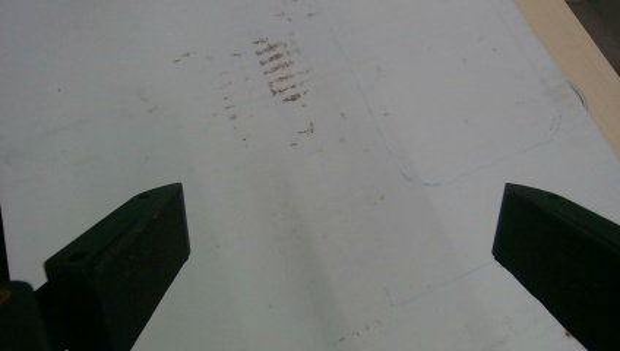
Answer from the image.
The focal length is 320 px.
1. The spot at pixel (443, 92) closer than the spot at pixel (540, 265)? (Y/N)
N
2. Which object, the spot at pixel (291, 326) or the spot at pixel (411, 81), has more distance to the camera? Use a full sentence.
Comparing the spot at pixel (411, 81) and the spot at pixel (291, 326), the more distant object is the spot at pixel (411, 81).
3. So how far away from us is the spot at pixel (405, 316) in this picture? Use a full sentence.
Looking through the camera, the spot at pixel (405, 316) is about 0.237 m away.
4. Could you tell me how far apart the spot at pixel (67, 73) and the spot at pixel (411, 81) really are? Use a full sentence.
The segment joining the spot at pixel (67, 73) and the spot at pixel (411, 81) has a length of 0.305 m.
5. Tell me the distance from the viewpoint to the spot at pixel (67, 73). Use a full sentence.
In camera coordinates, the spot at pixel (67, 73) has a depth of 0.272 m.
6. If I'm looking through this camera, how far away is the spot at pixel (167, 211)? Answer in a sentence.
The distance from the camera to the spot at pixel (167, 211) comes out to 0.081 m.
